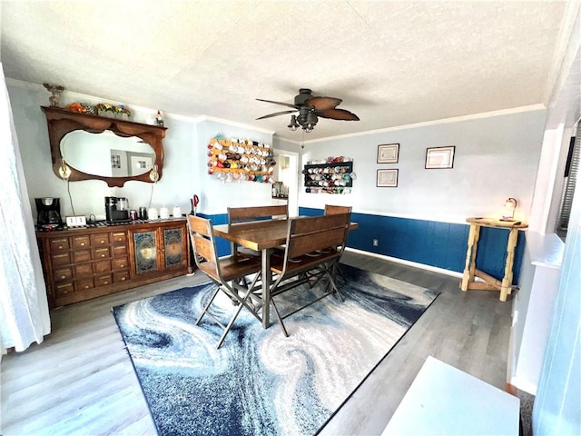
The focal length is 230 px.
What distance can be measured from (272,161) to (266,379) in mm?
3350

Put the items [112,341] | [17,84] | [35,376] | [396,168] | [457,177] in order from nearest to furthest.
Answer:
[35,376]
[112,341]
[17,84]
[457,177]
[396,168]

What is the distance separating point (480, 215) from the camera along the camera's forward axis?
3.09 metres

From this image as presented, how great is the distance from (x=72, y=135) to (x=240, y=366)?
3.01 metres

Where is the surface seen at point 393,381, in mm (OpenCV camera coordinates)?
(670, 1060, 1516)

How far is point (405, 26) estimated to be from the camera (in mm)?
1403

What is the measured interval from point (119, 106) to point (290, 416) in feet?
11.8

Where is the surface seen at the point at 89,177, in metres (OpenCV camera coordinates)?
(-2.34, -0.47, 2.72)

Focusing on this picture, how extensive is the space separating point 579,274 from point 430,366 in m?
0.68

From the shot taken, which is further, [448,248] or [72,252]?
[448,248]

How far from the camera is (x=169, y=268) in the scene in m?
3.01

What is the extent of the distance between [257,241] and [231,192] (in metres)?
2.19

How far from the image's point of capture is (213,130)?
3482 millimetres

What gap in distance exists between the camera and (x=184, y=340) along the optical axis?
6.12 ft

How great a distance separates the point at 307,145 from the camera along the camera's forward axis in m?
5.10

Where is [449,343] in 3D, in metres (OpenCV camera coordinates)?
(1.29, 1.02, 1.88)

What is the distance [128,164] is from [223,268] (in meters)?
2.07

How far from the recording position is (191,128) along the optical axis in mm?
3531

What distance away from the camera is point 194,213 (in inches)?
140

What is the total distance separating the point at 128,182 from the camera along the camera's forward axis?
9.88 ft

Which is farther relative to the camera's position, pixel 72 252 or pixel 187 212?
pixel 187 212

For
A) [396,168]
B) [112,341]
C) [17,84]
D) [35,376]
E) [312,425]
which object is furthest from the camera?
[396,168]

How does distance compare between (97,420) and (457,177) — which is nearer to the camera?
(97,420)
